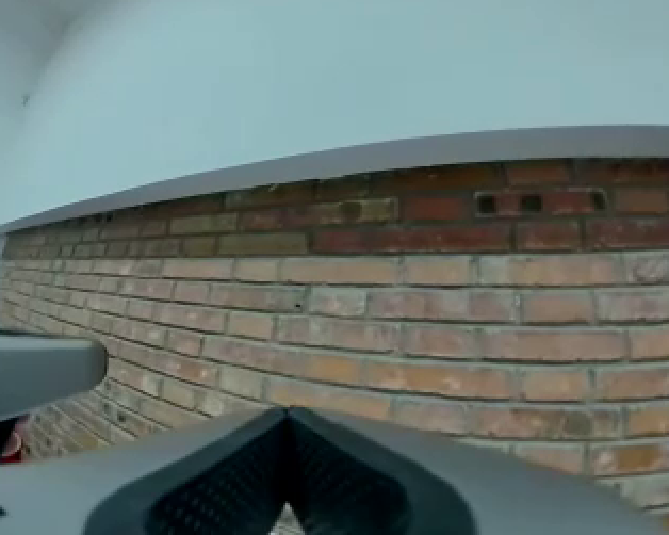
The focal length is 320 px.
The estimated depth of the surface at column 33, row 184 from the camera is 92 cm.
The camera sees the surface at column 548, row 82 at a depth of 38 cm.
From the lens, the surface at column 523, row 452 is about 41 cm away.
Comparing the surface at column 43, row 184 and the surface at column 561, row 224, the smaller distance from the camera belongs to the surface at column 561, row 224.
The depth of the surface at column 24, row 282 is 103 cm.
